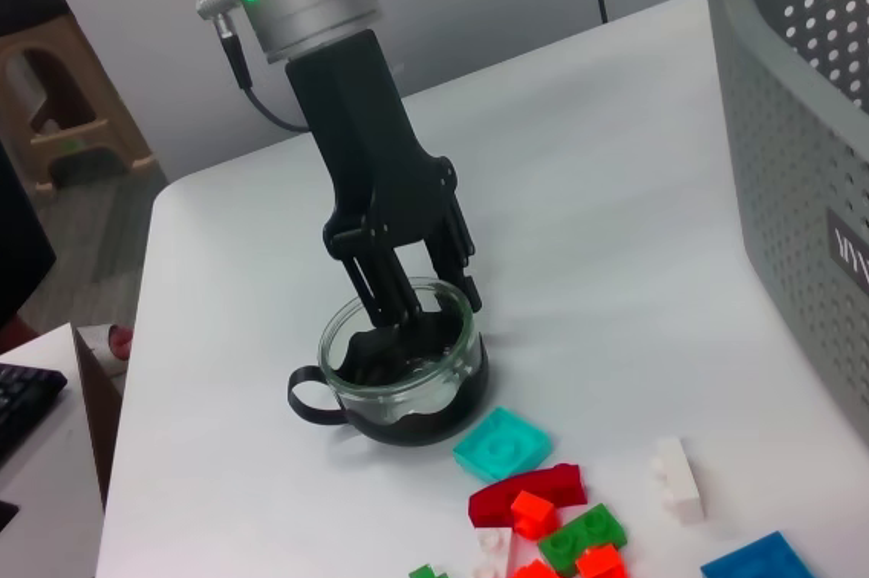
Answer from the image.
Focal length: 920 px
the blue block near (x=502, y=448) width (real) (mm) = 33
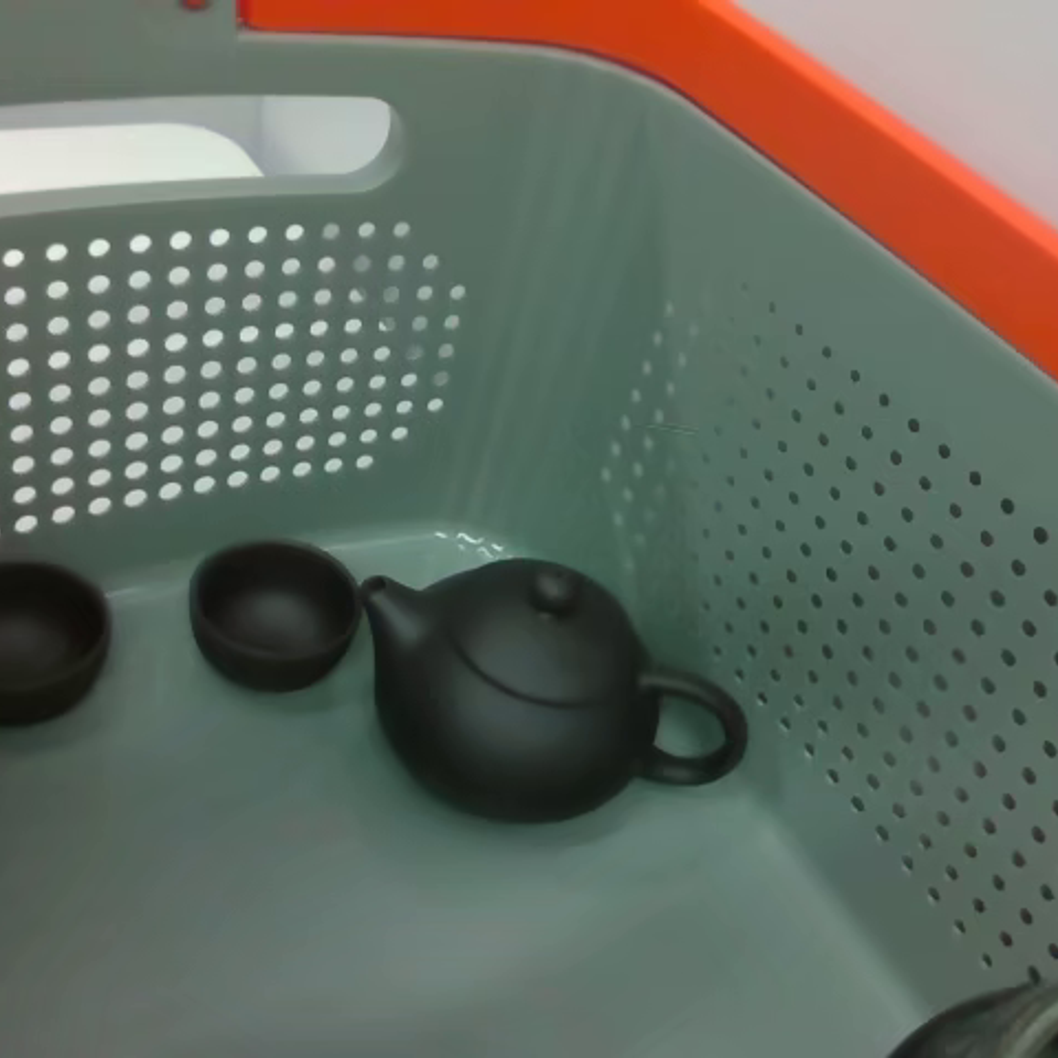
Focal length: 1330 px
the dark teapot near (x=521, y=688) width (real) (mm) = 86
